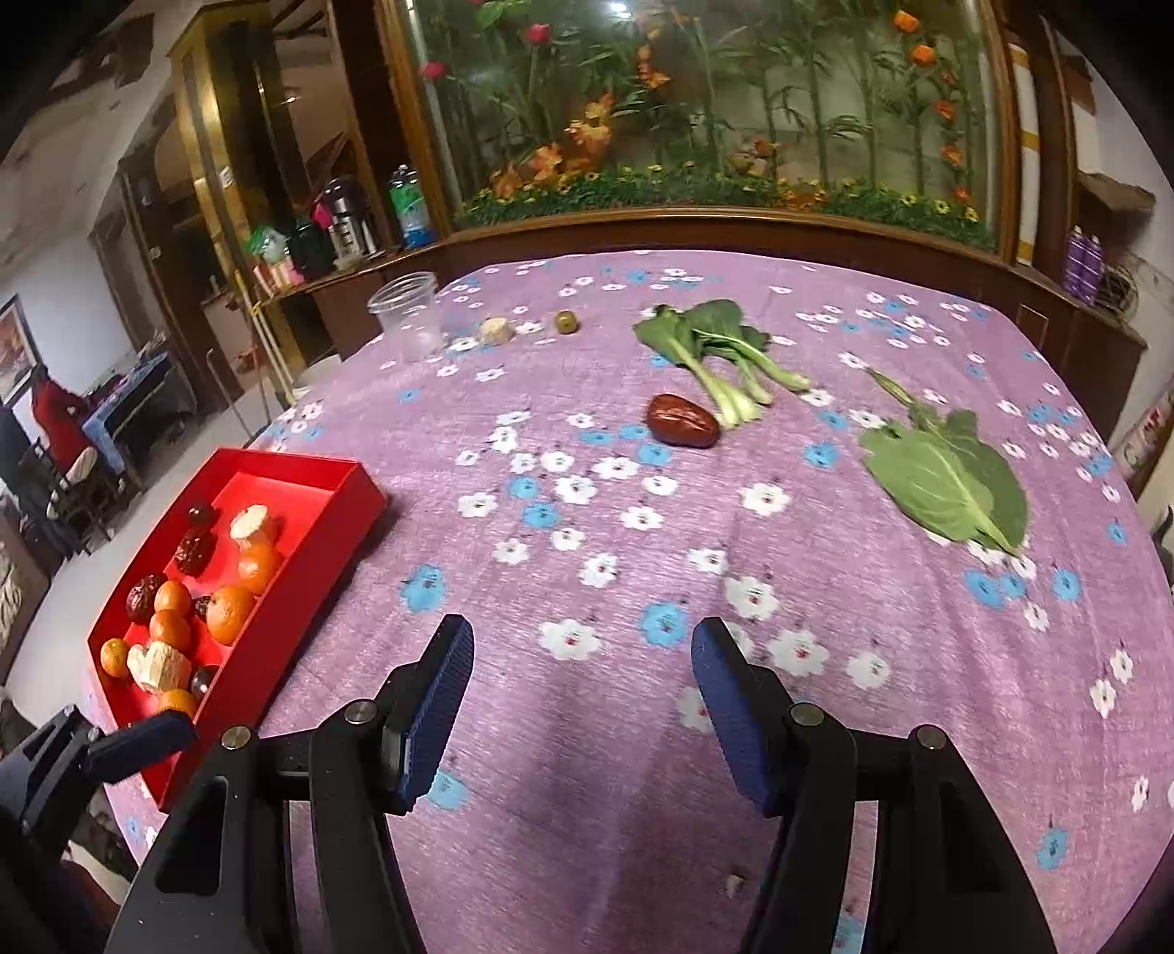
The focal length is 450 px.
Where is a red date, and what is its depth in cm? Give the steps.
Pixel: (683, 419)
Opposite edges: (646, 408), (718, 440)
Size in pixels = √((718 - 646)² + (440 - 408)²) = 79 px
Physical size ≈ 4.8 cm
Depth = focal length · physical size / size in pixels = 450 · 4.8 / 79 = 27.3 cm
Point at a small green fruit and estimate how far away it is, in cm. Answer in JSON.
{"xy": [566, 322], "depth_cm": 42.4}
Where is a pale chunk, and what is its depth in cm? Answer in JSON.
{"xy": [497, 331], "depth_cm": 43.0}
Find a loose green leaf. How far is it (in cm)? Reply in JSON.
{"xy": [947, 478], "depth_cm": 20.0}
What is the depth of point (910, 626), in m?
0.162
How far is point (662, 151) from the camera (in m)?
0.977
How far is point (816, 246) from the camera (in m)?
0.941
